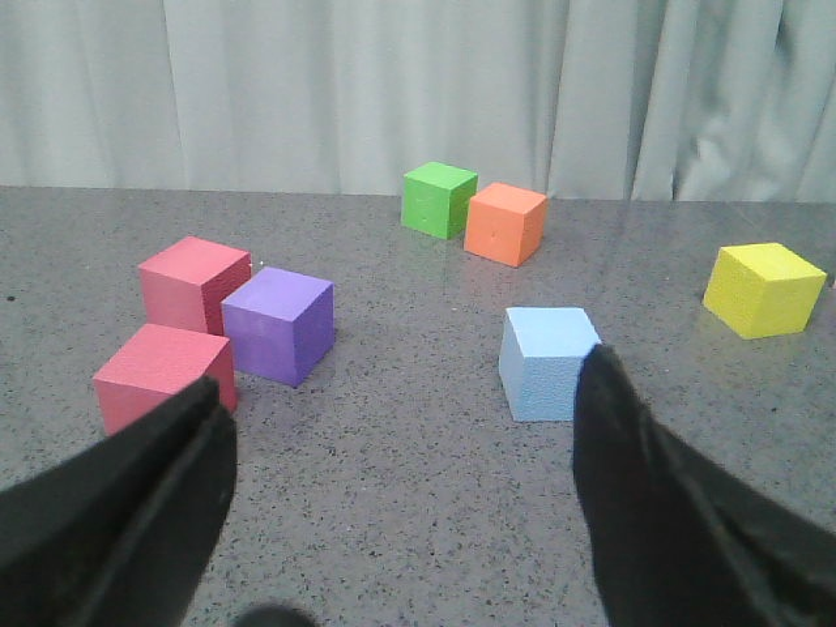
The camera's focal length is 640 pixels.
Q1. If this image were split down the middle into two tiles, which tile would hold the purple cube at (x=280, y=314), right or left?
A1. Left

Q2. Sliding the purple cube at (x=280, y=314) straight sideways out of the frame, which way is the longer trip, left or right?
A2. Right

